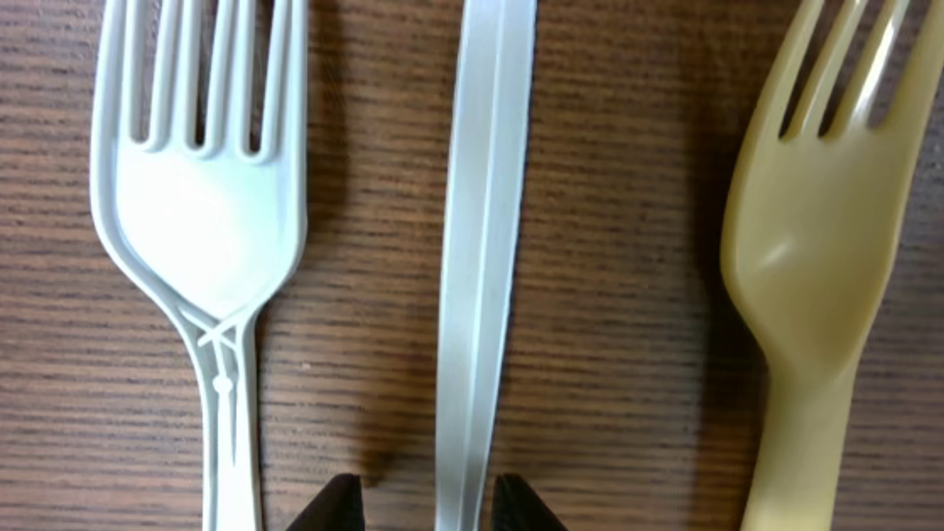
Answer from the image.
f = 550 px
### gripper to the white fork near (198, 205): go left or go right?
left

